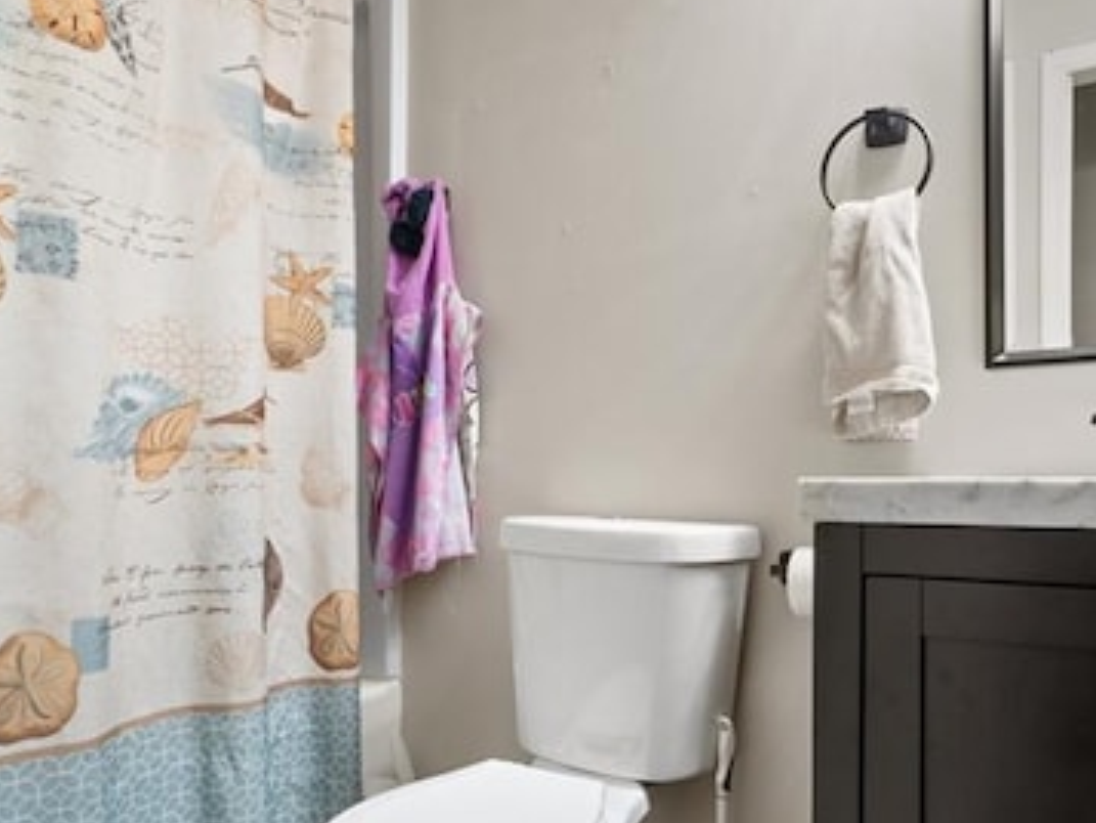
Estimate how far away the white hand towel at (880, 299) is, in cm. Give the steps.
Endpoints: (882, 194), (880, 440)
Real size: about 35.1 cm
Size in pixels = sqrt((882 - 880)^2 + (440 - 194)^2) = 246 px
Focal length: about 900 px
Distance from the camera = focal length * real size / size in pixels = 900 * 35.1 / 246 = 128.4 cm
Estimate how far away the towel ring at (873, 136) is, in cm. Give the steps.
Endpoints: (818, 161), (936, 161)
Real size: about 17.6 cm
Size in pixels = 936 - 818 = 118 px
Distance from the camera = focal length * real size / size in pixels = 900 * 17.6 / 118 = 134.2 cm
